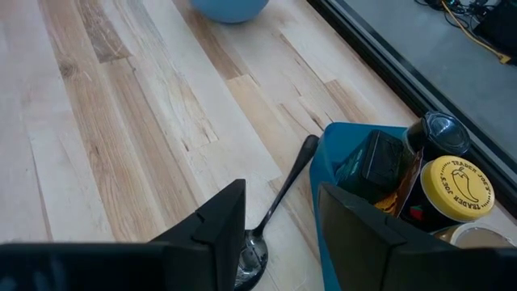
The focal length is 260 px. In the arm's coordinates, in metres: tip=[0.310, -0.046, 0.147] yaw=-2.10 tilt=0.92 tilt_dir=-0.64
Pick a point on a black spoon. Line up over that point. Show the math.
Black spoon: pixel (254, 255)
Spot straight below the gripper: (246, 253)
Error right in the picture ≈ 0.007 m
Error up in the picture ≈ -0.002 m
Picture right, in the arm's axes = (cos(yaw), sin(yaw)) = (cos(-2.10), sin(-2.10)) = (-0.505, -0.863)
Picture up, in the arm's axes = (-sin(yaw), cos(yaw)) = (0.863, -0.505)
Move = error right * picture right + error up * picture up = 0.007 * (-0.505, -0.863) + (-0.002) * (0.863, -0.505) = (-0.005, -0.005) m
Target = tip + move = (0.310, -0.046) + (-0.005, -0.005) = (0.305, -0.051) m
Distance to move = sqrt((-0.005)^2 + (-0.005)^2) = 0.007 m
Lined up before the move (within 0.02 m)? 0.007 < 0.02, so yes
